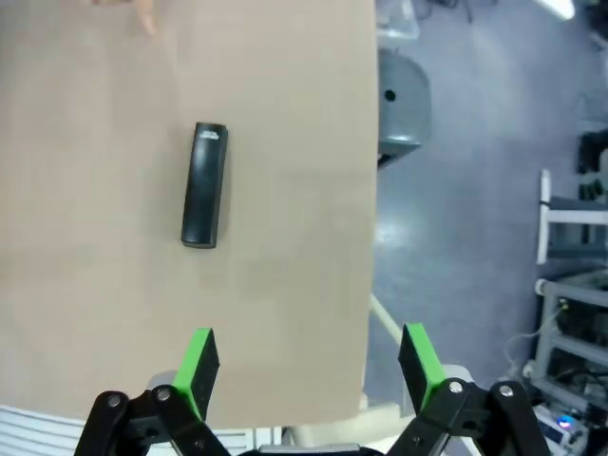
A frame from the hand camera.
Prompt: Jaw opening for the stapler at 205,185 (centimetres)? Just the number.
Response: 3.0

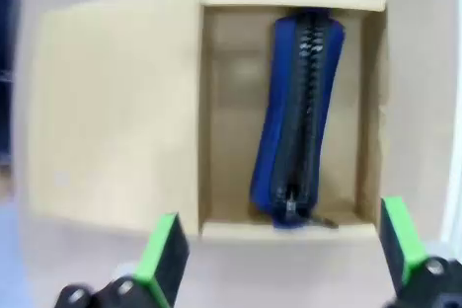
Prompt: Jaw opening for the navy zippered pouch at 301,118 (centimetres)? Just the number.
Response: 5.6

